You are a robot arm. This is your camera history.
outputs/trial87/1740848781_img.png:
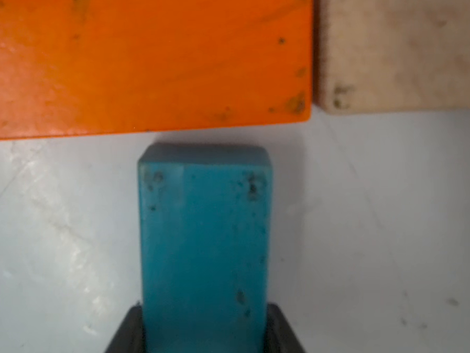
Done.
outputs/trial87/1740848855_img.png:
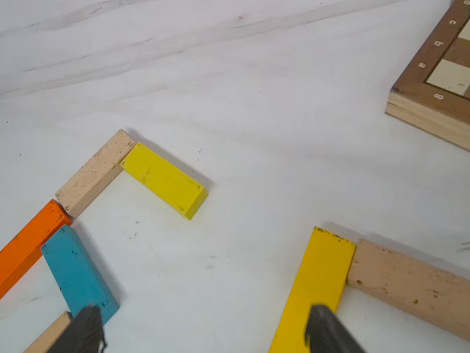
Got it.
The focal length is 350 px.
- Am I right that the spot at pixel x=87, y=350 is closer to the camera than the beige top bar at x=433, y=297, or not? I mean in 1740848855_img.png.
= yep
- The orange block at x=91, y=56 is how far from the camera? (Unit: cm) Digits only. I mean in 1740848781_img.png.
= 6.6
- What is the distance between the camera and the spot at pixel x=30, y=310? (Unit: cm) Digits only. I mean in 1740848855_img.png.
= 30.5
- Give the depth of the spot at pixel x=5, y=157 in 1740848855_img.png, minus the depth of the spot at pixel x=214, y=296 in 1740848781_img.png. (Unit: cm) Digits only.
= 31.3
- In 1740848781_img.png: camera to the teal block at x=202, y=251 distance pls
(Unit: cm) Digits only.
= 7.6
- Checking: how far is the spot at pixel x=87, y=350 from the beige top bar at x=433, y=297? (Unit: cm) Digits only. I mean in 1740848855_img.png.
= 21.9
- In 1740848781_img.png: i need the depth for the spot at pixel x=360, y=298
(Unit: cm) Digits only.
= 10.7
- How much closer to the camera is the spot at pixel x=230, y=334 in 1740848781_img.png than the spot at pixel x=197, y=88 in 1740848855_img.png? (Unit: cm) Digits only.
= 29.3
